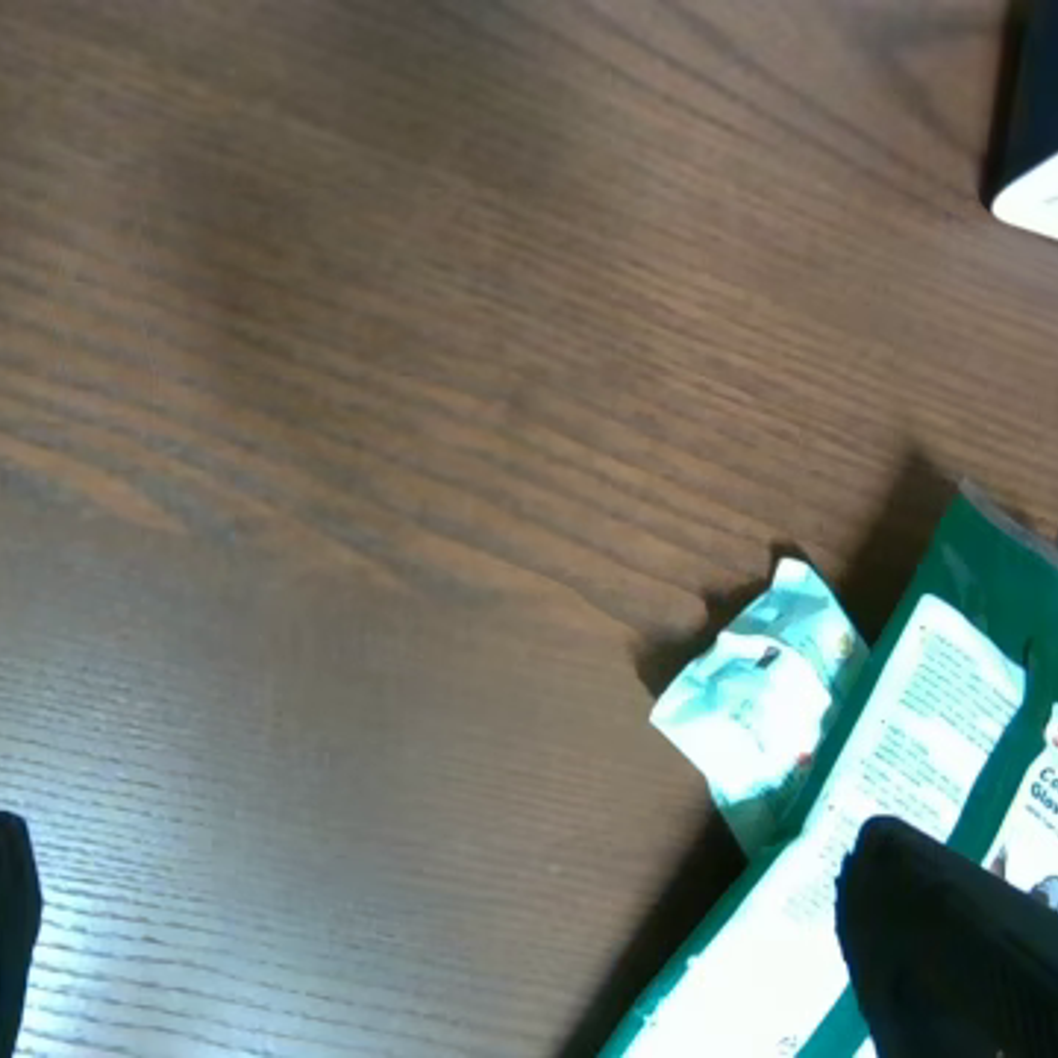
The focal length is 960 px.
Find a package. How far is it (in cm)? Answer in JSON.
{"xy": [739, 709], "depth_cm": 32.0}
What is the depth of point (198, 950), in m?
0.305
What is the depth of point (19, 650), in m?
0.293
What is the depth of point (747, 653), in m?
0.327
